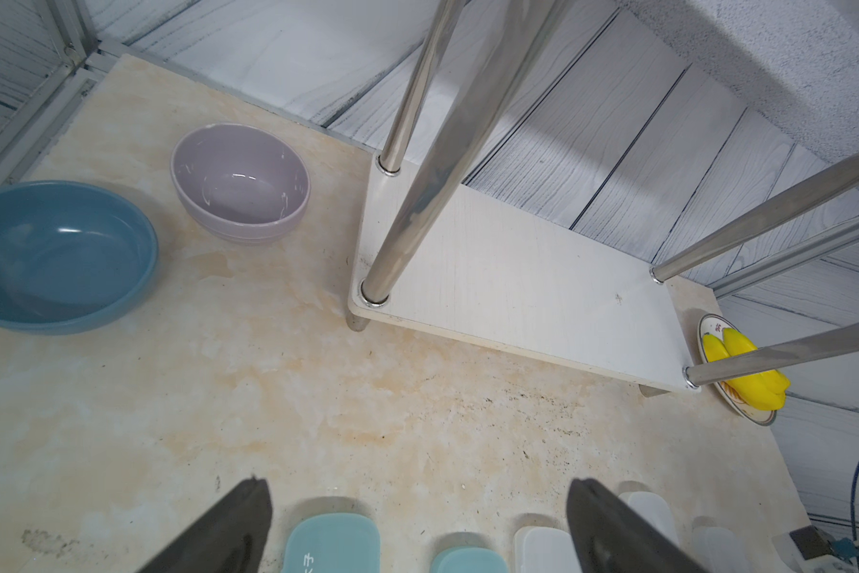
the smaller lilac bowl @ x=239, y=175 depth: 0.330 m
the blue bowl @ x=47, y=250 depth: 0.254 m
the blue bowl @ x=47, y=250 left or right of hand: Left
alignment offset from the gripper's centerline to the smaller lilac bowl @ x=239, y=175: Left: 0.174 m, up: 0.050 m
